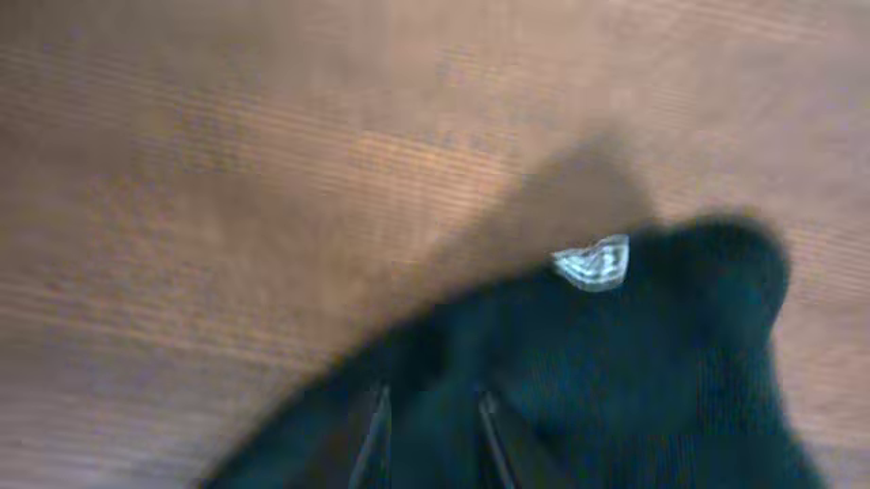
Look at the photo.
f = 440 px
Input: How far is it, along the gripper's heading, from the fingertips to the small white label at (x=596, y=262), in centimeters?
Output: 3.8 cm
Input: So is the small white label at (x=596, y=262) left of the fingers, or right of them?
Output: Right
